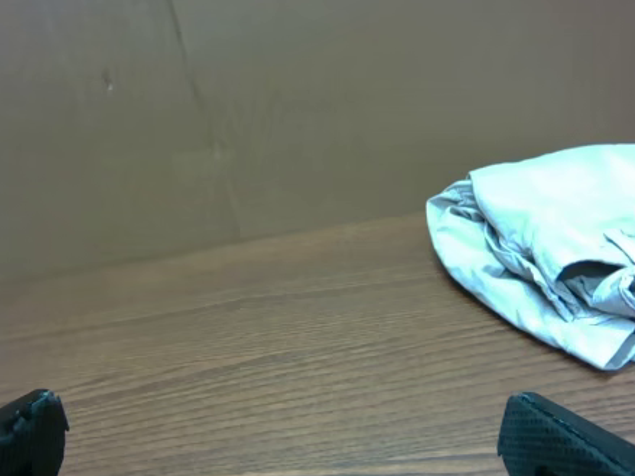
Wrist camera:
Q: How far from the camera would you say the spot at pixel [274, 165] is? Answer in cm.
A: That's 60.2 centimeters.
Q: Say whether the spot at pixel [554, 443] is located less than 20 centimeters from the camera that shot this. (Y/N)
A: Y.
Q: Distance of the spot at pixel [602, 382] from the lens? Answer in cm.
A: About 32.7 centimeters from the camera.
